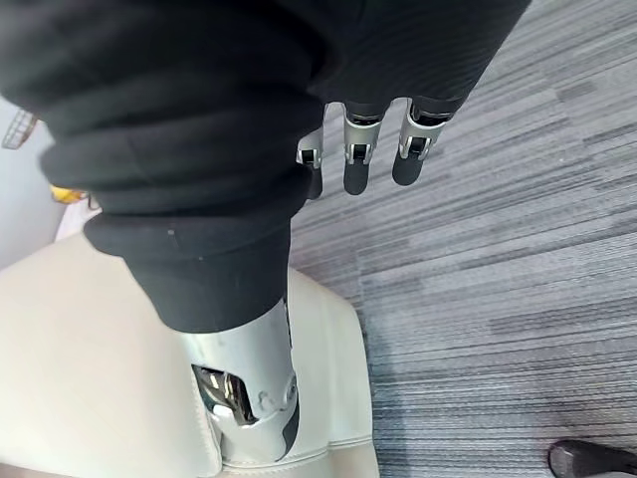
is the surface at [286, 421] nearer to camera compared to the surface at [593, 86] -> Yes.
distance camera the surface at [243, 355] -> 6.5 centimetres.
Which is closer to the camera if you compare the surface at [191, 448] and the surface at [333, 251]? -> The surface at [191, 448].
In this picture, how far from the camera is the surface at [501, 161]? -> 62.7 centimetres.
